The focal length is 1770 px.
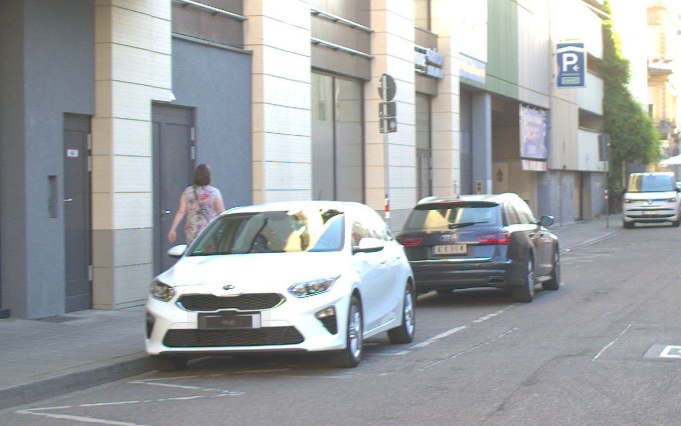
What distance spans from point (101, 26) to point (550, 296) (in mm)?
7767

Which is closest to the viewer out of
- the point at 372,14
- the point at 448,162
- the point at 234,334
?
the point at 234,334

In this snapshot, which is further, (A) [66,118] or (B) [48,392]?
(A) [66,118]

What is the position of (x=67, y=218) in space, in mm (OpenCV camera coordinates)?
(-2949, 58, 19063)

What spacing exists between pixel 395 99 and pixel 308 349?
20.1 m

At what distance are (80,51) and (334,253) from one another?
214 inches

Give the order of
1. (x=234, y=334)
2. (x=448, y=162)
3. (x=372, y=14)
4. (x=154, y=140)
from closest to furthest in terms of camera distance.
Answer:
(x=234, y=334)
(x=154, y=140)
(x=372, y=14)
(x=448, y=162)

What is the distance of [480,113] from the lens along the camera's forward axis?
1823 inches

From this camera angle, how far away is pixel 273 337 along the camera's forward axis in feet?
47.7

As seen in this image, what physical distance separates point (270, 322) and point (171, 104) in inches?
329

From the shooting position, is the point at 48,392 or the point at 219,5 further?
the point at 219,5

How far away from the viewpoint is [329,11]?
98.1ft

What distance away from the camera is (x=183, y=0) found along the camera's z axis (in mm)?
22021

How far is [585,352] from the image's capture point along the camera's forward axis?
16.1 meters

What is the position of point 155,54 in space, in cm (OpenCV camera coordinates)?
(-221, -188, 2113)

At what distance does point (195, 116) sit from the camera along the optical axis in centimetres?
2302

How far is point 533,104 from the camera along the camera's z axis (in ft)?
184

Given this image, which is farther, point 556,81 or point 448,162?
point 556,81

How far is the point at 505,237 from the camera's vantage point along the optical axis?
23060 mm

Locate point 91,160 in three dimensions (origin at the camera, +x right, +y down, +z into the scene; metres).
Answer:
(-2.81, -0.59, 19.88)

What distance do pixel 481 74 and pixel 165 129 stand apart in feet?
75.6

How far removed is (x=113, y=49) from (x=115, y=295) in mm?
2802

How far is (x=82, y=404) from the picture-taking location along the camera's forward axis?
12691mm
